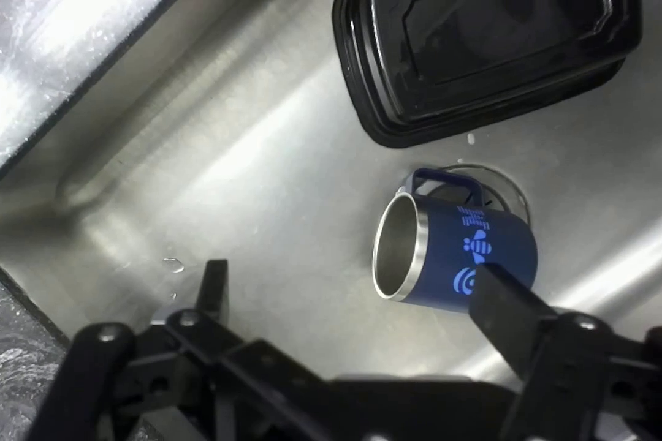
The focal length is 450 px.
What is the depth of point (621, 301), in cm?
39.7
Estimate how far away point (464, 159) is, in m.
0.397
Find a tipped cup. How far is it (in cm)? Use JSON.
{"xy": [447, 256], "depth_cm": 32.8}
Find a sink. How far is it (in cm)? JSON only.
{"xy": [277, 201], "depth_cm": 40.5}
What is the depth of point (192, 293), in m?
0.429
